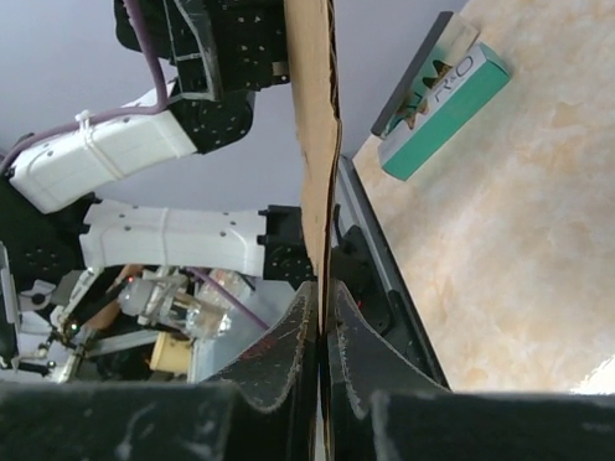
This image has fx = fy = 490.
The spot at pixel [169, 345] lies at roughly 274.5 cm from the camera.
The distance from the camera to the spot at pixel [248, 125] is 43.0 cm.
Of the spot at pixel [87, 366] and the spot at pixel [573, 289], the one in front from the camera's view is the spot at pixel [573, 289].
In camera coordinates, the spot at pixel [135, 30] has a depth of 37.1 cm.
